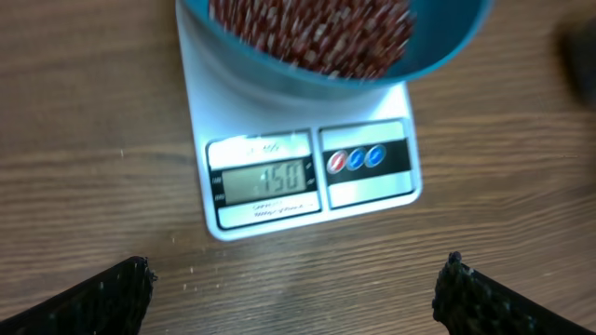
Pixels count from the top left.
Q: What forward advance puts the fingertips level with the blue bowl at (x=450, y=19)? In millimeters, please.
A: approx. 112 millimeters
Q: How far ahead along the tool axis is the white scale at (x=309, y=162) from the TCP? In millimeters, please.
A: approx. 112 millimeters
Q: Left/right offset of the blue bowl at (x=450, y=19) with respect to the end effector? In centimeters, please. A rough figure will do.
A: 8 centimeters right
